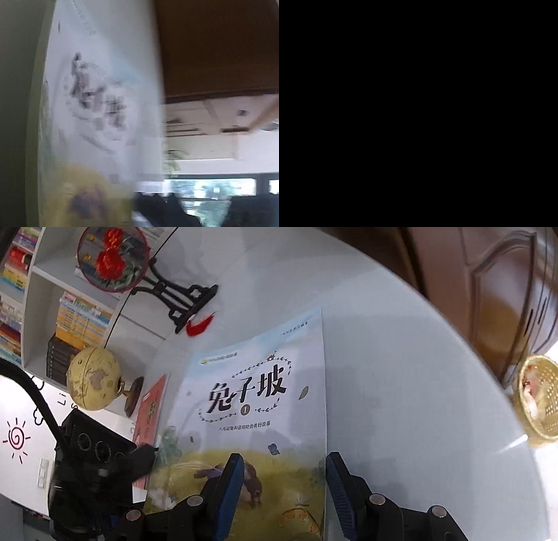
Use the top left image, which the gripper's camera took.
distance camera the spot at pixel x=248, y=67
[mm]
308

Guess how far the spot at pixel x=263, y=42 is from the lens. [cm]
29.8

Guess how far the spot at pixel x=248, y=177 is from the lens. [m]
1.402

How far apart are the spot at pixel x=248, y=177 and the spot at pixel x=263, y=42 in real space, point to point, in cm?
140.8

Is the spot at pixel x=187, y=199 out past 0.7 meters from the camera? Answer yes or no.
yes

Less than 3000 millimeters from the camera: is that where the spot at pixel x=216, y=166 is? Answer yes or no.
yes

